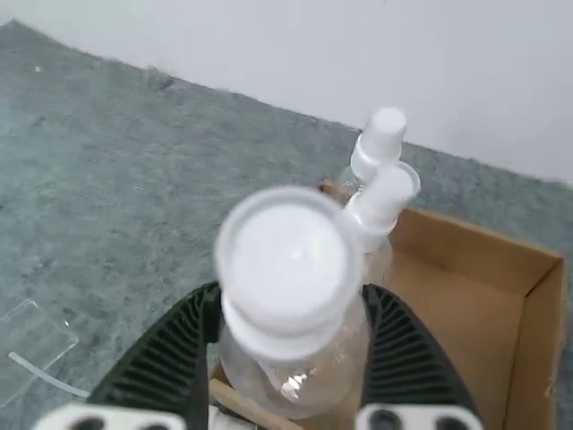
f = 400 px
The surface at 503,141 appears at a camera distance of 34.3 cm.
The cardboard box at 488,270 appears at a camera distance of 27.7 cm.
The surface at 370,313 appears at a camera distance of 11.8 cm.
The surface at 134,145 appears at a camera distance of 40.7 cm.
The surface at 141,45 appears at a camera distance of 46.6 cm.
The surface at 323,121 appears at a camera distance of 41.5 cm.
